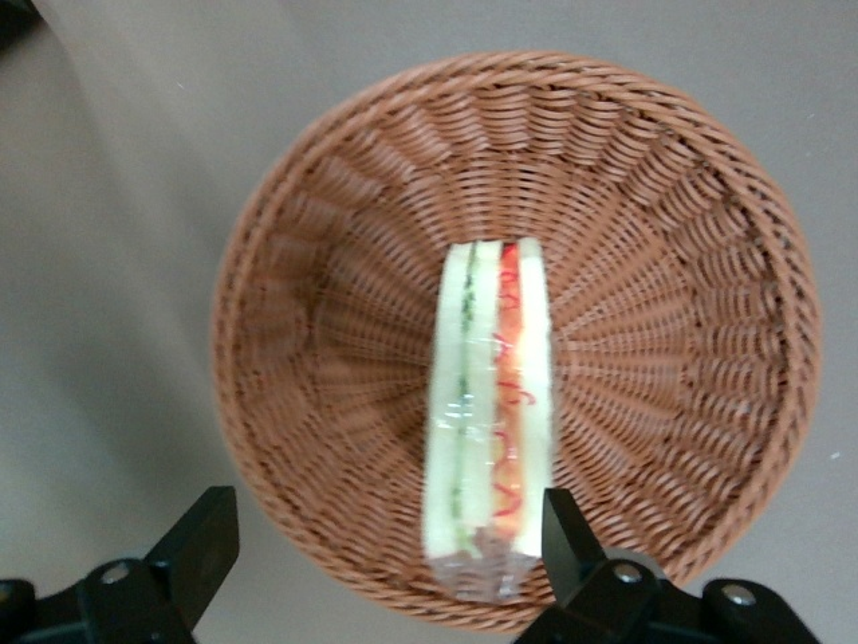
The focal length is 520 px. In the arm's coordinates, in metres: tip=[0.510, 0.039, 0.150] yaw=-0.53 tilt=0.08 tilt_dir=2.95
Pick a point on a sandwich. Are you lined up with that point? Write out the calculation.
Sandwich: pixel (487, 408)
Where the gripper would land: (427, 375)
Gap right in the picture ≈ 0.031 m
Gap up in the picture ≈ 0.009 m (as if seen from straight overhead; perspective puts the point's pixel below the landing spot)
Picture right, in the arm's axes = (cos(yaw), sin(yaw)) = (cos(-0.53), sin(-0.53)) = (0.863, -0.506)
Picture up, in the arm's axes = (-sin(yaw), cos(yaw)) = (0.506, 0.863)
Move = gap right * picture right + gap up * picture up = 0.031 * (0.863, -0.506) + 0.009 * (0.506, 0.863) = (0.031, -0.008) m
Goal = tip + move = (0.510, 0.039) + (0.031, -0.008) = (0.541, 0.031) m
Distance to move = sqrt(0.031^2 + (-0.008)^2) = 0.032 m
Lined up (within 0.02 m)? 0.032 >= 0.02, so no
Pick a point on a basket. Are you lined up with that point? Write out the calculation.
Basket: pixel (322, 256)
Where the gripper would land: (427, 375)
Gap right in the picture ≈ -0.057 m
Gap up in the picture ≈ 0.067 m
Picture right, in the arm's axes = (cos(yaw), sin(yaw)) = (cos(-0.53), sin(-0.53)) = (0.863, -0.506)
Picture up, in the arm's axes = (-sin(yaw), cos(yaw)) = (0.506, 0.863)
Move = gap right * picture right + gap up * picture up = -0.057 * (0.863, -0.506) + 0.067 * (0.506, 0.863) = (-0.015, 0.087) m
Goal = tip + move = (0.510, 0.039) + (-0.015, 0.087) = (0.495, 0.126) m
Distance to move = sqrt((-0.015)^2 + 0.087^2) = 0.088 m
Lined up (within 0.02 m)? 0.088 >= 0.02, so no
